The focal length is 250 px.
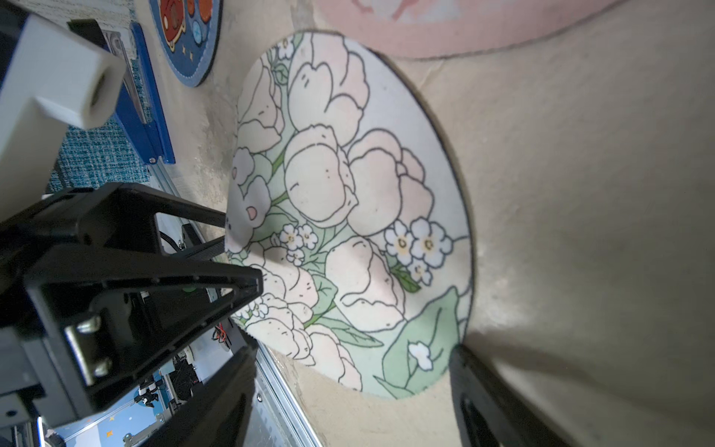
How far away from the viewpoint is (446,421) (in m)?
0.11

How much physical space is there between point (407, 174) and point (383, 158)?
0.01 m

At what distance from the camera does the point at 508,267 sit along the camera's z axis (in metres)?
0.08

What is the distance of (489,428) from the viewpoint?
72mm

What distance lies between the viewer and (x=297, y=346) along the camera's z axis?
173 millimetres

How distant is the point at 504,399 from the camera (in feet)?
0.22

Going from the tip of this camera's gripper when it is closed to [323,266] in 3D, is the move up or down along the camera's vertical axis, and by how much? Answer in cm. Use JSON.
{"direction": "up", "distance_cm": 2.7}

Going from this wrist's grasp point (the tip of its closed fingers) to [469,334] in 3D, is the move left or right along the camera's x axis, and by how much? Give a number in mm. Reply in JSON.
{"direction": "right", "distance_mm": 43}

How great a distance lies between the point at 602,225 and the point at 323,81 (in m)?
0.11

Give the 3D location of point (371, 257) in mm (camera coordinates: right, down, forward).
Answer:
(8, 15, 115)

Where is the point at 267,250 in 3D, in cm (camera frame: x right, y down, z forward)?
(-5.5, 1.7, 16.4)

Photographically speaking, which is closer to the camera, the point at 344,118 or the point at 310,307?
the point at 344,118

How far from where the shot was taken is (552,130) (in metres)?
0.06

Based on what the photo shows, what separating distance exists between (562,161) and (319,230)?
103mm

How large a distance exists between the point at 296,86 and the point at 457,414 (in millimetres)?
147

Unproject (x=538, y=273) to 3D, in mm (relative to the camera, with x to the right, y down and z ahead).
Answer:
(55, 14, 74)

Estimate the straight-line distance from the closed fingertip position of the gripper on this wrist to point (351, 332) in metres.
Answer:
0.04

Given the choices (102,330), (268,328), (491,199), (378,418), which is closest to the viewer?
(491,199)

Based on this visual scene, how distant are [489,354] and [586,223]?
5.3 cm

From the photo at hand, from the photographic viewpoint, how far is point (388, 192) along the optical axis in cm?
10.1

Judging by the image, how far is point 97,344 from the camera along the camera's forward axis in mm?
102

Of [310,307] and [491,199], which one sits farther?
[310,307]

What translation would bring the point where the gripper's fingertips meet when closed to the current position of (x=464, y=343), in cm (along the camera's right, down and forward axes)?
(4.2, -0.7, 0.2)

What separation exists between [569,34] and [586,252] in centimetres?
5.0

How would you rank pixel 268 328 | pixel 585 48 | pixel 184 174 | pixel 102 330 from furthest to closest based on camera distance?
1. pixel 184 174
2. pixel 268 328
3. pixel 102 330
4. pixel 585 48

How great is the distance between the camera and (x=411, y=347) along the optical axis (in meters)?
0.11

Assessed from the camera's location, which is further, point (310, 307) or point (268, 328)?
point (268, 328)
